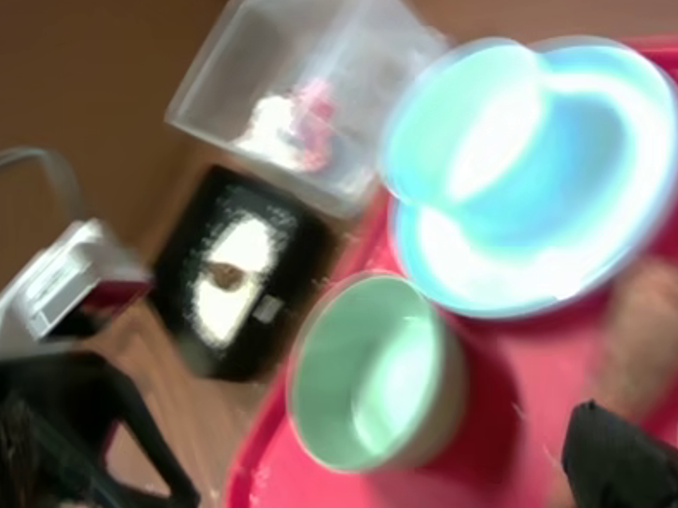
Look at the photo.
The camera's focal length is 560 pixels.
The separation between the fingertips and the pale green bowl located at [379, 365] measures 0.293 metres.
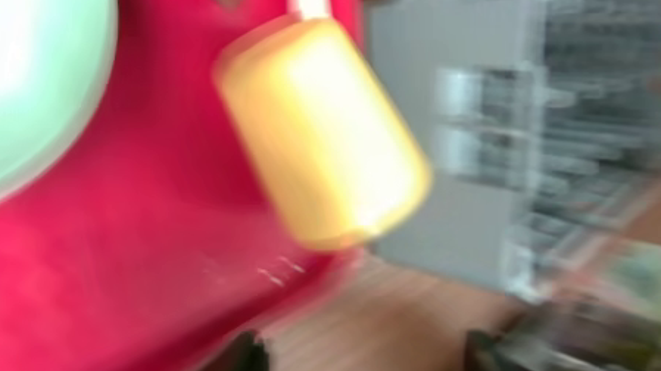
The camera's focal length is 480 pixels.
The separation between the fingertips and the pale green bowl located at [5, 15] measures 0.153 metres.
